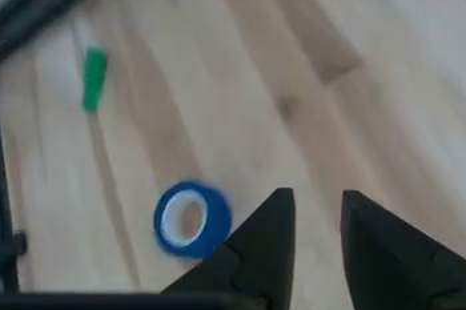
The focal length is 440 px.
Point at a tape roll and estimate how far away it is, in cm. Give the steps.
Position in the image: (189, 196)
Endpoints: (153, 219), (231, 219)
Size in the image = 231 - 153 = 78 px
Actual size ≈ 6.5 cm
Distance = focal length * actual size / size in the image = 440 * 6.5 / 78 = 36.7 cm
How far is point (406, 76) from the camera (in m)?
0.34
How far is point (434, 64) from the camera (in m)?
0.33
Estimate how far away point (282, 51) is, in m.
0.39
